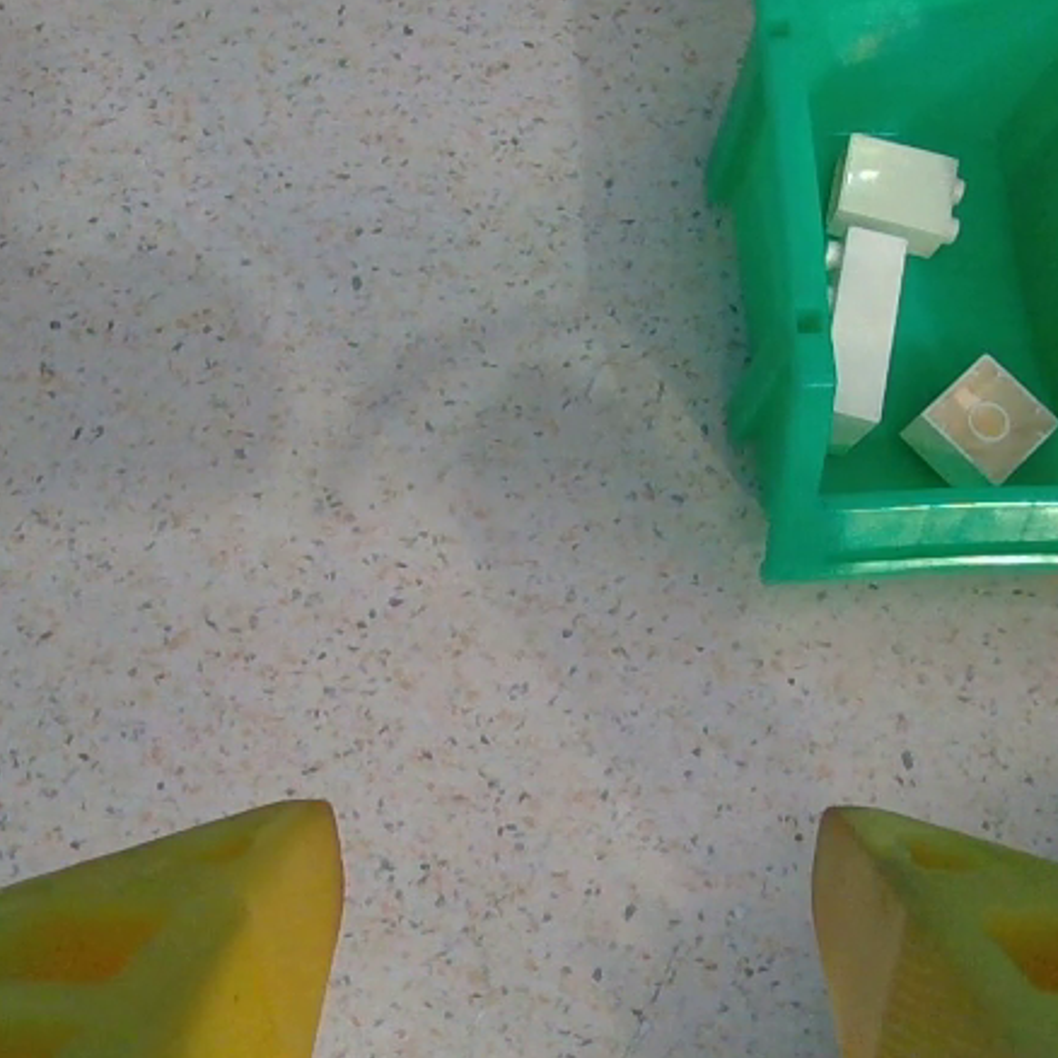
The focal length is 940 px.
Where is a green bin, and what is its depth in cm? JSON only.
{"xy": [1022, 59], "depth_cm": 30.9}
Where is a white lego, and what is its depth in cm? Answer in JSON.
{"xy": [984, 426], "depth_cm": 28.9}
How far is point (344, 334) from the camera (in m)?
0.312
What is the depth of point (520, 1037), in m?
0.258
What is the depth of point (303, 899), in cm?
8.2
